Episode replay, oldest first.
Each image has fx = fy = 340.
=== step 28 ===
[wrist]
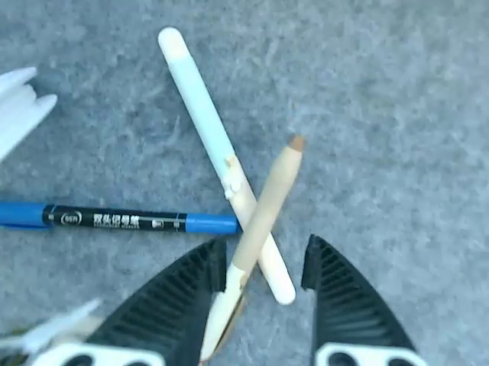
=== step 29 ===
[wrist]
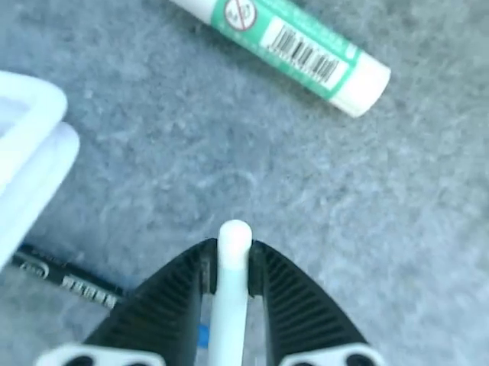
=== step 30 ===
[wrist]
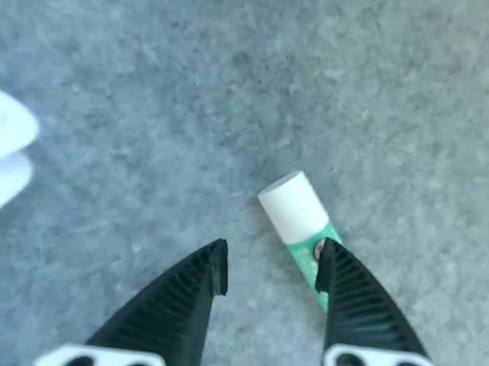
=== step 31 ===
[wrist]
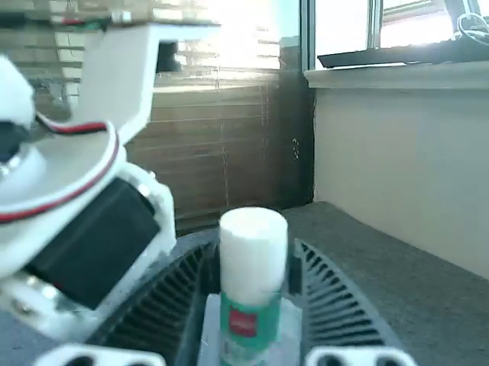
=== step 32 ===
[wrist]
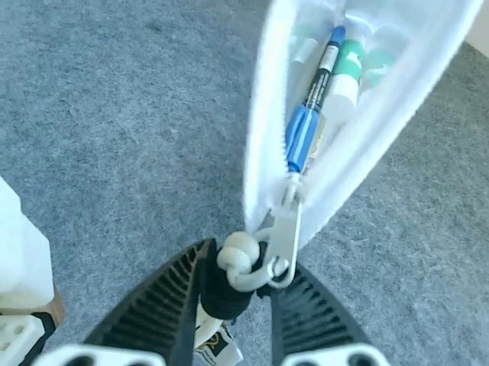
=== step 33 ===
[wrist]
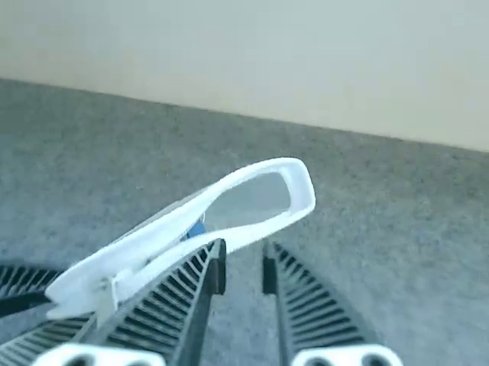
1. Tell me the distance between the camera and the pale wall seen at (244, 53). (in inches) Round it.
18 inches
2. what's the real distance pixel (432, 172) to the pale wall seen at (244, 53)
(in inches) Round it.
11 inches
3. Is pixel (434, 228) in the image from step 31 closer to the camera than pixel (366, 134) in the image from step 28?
nope
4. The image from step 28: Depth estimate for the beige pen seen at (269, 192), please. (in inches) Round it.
6 inches
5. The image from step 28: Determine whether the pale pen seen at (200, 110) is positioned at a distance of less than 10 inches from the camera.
yep
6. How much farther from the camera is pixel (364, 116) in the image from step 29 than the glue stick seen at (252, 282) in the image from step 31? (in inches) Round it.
1 inch
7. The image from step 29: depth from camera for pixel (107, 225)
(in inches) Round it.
6 inches
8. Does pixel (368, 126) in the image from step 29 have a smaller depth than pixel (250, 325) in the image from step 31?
nope
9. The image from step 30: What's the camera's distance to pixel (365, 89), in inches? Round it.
6 inches
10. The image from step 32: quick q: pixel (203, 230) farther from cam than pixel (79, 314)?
yep
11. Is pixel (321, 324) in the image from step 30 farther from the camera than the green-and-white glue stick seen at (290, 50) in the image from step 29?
yep
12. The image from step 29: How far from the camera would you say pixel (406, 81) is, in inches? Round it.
5 inches
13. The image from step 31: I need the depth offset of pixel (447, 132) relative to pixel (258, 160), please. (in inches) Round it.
-10 inches
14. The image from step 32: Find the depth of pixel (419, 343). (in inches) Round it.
9 inches
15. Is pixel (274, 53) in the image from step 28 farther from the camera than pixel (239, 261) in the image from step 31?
yep
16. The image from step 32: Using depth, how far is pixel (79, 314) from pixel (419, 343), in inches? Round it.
8 inches
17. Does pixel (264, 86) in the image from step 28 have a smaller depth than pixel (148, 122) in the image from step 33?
yep
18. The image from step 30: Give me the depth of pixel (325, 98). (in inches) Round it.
5 inches
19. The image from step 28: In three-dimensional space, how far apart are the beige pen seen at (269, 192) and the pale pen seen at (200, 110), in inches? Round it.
2 inches
